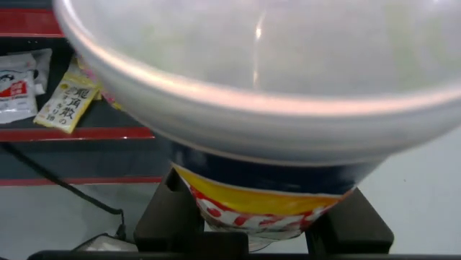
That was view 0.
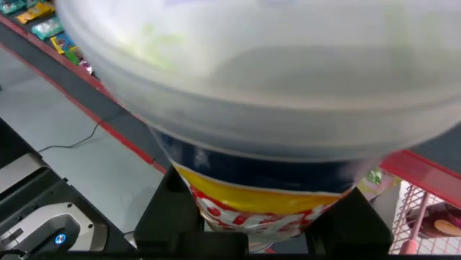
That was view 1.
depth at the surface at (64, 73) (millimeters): 1516
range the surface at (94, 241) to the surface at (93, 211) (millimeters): 56
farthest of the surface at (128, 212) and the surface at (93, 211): surface at (128, 212)
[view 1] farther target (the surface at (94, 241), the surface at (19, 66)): surface at (19, 66)
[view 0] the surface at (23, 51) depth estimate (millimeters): 807
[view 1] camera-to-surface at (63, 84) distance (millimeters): 1483
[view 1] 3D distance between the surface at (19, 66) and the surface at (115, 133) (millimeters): 1026
